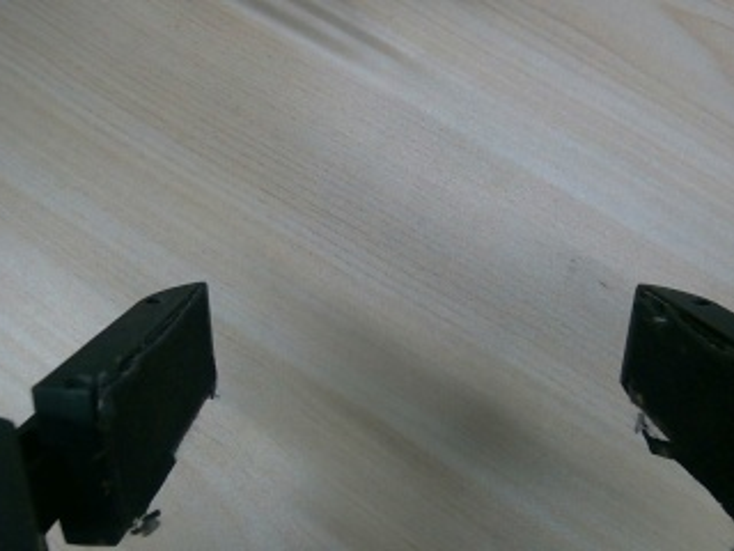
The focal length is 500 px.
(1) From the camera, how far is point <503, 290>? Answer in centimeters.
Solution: 13.5cm.
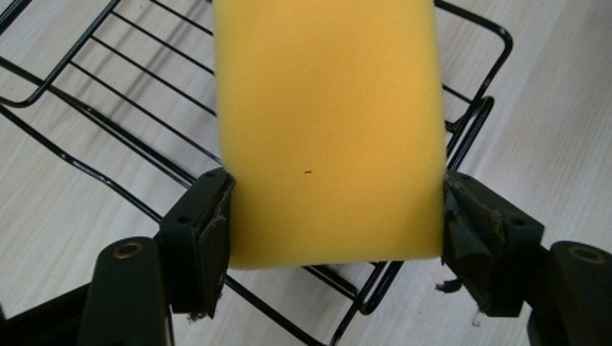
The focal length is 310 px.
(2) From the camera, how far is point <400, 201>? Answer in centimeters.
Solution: 9.1cm.
